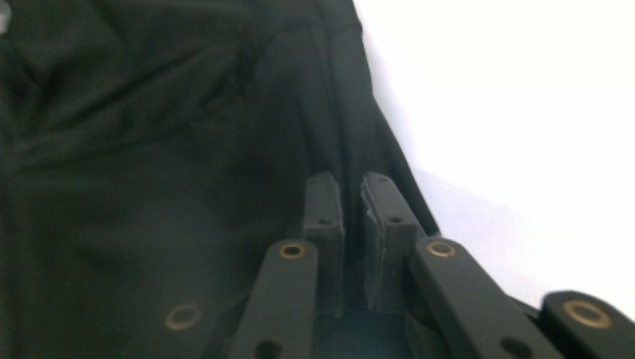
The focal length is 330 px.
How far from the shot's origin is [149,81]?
0.594 ft

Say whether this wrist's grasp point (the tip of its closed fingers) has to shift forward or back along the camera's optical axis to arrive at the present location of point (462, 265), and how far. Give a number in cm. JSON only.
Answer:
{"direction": "back", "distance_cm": 4.8}

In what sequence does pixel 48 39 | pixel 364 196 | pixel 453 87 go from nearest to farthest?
pixel 364 196 → pixel 453 87 → pixel 48 39

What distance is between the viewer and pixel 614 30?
15.1cm

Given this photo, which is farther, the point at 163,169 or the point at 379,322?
the point at 163,169

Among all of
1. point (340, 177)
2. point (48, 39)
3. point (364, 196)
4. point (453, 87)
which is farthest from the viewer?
point (48, 39)

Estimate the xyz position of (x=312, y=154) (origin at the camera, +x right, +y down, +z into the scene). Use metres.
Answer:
(-0.002, -0.010, 0.134)

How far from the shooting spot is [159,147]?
0.570ft

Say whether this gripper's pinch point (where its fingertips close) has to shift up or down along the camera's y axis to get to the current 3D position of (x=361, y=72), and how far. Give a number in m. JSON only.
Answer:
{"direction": "up", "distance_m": 0.055}

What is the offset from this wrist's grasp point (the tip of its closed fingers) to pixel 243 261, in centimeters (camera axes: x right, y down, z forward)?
(-4.0, 2.8, 2.5)

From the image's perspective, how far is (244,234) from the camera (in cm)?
14.2

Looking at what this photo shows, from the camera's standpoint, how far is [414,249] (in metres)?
0.070

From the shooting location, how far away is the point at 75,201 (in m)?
0.169

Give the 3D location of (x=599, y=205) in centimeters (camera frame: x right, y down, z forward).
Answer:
(11.0, 1.0, 12.6)

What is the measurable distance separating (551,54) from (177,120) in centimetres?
19.0

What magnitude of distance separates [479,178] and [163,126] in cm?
16.0

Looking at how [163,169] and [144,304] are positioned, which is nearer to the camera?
[144,304]

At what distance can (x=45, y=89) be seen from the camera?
191 mm

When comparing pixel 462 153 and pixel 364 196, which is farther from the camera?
pixel 462 153

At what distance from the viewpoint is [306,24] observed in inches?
6.57

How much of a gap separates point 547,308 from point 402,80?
13.0 cm

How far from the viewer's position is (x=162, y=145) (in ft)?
0.570

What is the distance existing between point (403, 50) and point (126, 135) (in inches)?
6.16

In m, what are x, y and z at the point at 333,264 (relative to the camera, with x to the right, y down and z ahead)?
(0.004, 0.021, 0.079)

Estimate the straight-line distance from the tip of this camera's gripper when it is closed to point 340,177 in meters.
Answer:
0.011

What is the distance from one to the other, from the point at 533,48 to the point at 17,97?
0.936 ft

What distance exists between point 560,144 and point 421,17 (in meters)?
0.095
